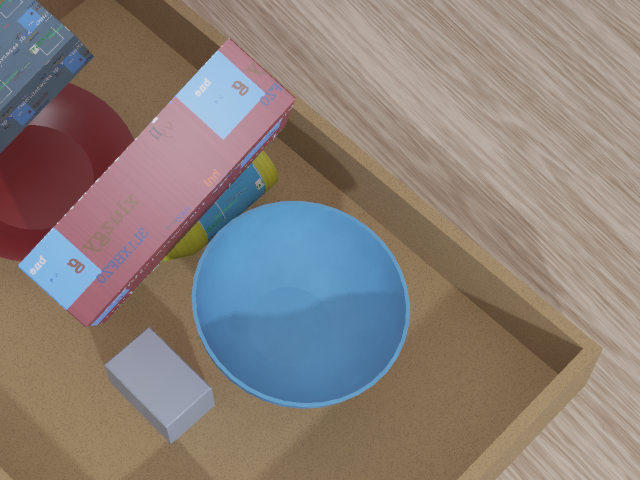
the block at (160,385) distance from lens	1.103 m
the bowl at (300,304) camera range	1.135 m
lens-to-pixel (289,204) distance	1.106 m
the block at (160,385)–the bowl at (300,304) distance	0.131 m
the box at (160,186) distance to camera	0.998 m
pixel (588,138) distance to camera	1.261 m
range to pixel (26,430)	1.127 m
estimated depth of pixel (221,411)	1.136 m
